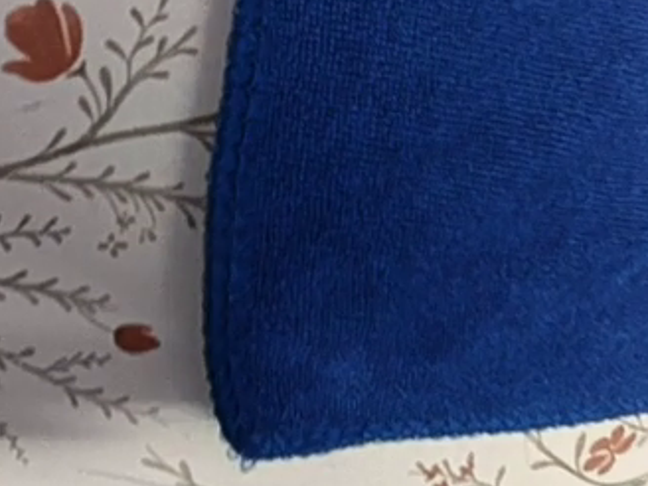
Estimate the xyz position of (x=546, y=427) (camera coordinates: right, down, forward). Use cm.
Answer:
(5.0, 4.1, 14.2)

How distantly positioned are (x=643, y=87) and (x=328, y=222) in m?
0.066

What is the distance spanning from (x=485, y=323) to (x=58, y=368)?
7.8 cm

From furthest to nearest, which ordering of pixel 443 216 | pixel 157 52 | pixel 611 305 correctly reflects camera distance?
1. pixel 611 305
2. pixel 443 216
3. pixel 157 52

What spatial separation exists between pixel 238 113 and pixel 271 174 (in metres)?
0.011

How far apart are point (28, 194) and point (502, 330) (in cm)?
9.0

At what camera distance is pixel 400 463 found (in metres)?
0.136

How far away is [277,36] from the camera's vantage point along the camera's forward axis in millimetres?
94

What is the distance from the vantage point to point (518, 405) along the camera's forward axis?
13.7cm

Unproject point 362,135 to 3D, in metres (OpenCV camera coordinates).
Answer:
(0.006, -0.017, 0.104)

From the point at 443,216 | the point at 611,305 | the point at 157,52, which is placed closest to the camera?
the point at 157,52

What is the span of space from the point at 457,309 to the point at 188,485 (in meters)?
0.060

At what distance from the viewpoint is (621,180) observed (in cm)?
12.5

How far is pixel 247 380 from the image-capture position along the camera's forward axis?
0.114m

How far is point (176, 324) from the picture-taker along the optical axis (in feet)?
0.353

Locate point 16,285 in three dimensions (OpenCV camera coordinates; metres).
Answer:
(-0.047, 0.007, 0.097)

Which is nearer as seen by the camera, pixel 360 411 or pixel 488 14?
pixel 488 14

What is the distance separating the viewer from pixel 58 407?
107 mm

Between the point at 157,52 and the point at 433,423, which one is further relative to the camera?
the point at 433,423

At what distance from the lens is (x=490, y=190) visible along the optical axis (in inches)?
4.52

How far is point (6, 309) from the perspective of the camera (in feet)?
0.320

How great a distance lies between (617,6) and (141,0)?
83 millimetres
